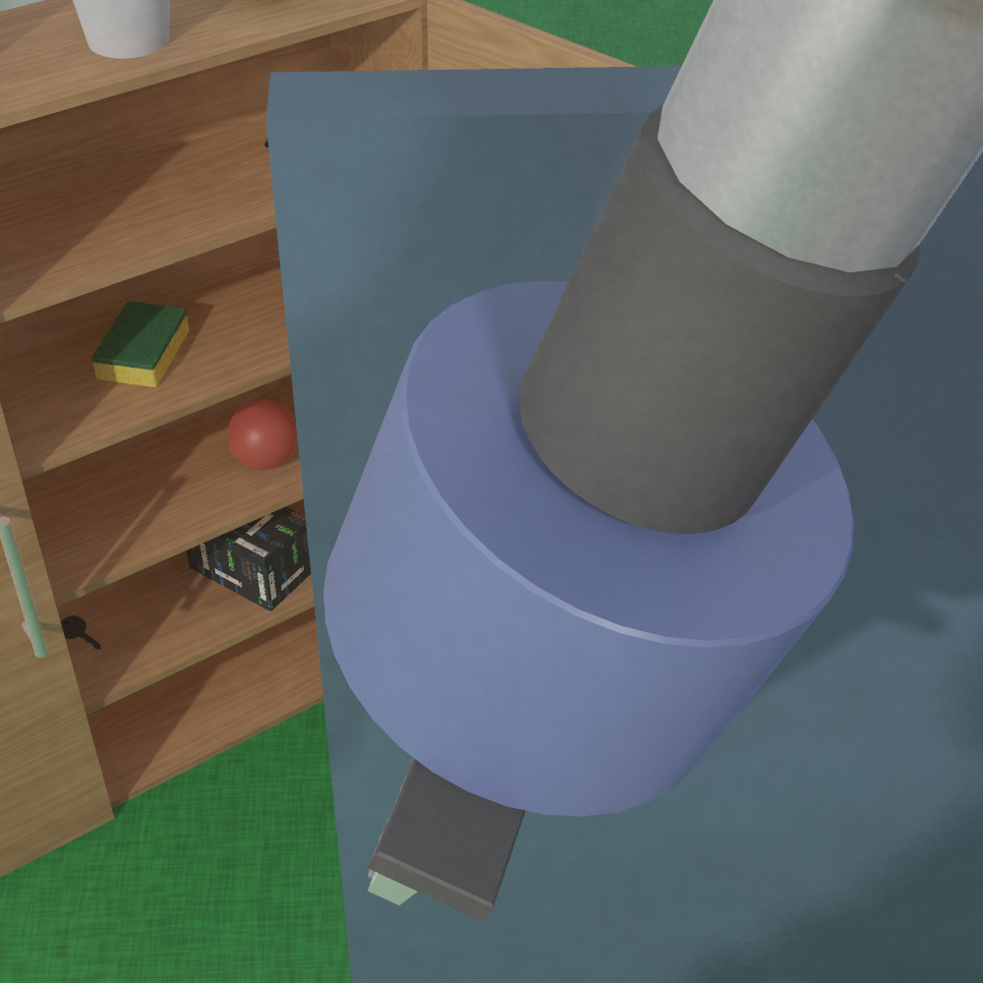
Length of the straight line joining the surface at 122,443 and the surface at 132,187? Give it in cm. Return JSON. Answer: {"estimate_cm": 30.4}
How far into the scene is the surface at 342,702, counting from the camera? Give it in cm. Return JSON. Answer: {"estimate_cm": 42.2}
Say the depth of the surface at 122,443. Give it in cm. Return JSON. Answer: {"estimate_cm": 145.8}
